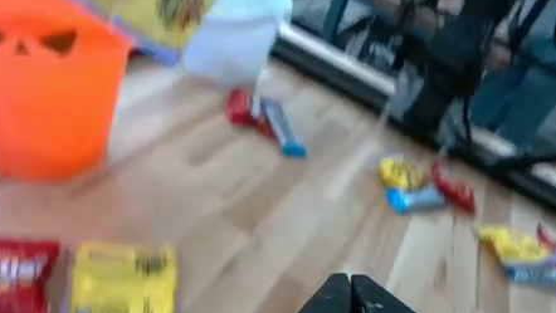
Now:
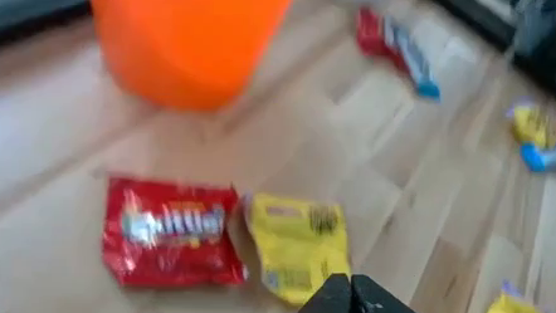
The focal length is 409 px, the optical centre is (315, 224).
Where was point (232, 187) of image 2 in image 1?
[58, 239]
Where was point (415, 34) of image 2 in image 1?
[286, 107]
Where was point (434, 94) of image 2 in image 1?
[301, 154]
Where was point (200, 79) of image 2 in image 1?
[37, 151]
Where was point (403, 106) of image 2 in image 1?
[266, 165]
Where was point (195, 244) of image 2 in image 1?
[4, 289]
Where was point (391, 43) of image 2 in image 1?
[257, 114]
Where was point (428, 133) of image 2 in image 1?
[288, 186]
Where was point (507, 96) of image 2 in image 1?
[378, 151]
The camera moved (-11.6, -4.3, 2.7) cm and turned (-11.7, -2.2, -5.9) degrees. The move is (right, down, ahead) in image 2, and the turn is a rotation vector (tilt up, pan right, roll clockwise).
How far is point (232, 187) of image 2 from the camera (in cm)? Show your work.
Same point in image 1: (58, 239)
Lens distortion: small
Corrected for the turn = (58, 239) rotated by (11.7, 2.2, 5.9) degrees = (79, 130)
Disparity in x = 79 - 232 = -153 px
Pixels from centre = 79 - 315 = -236 px
Depth = (focal length × move right - pixels from centre × move ahead) / disparity = (409 × (-11.6) - (-236) × 2.7) / (-153) = (-4744.4 - (-637.2)) / (-153) = -4107.2 / (-153) = 26.8 cm
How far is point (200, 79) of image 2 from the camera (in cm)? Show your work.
Same point in image 1: (37, 151)
Lens distortion: small
Corrected for the turn = (37, 151) rotated by (11.7, 2.2, 5.9) degrees = (56, 34)
Disparity in x = 56 - 200 = -144 px
Pixels from centre = 56 - 315 = -259 px
Depth = (focal length × move right - pixels from centre × move ahead) / disparity = (409 × (-11.6) - (-259) × 2.7) / (-144) = (-4744.4 - (-699.3)) / (-144) = -4045.1 / (-144) = 28.1 cm
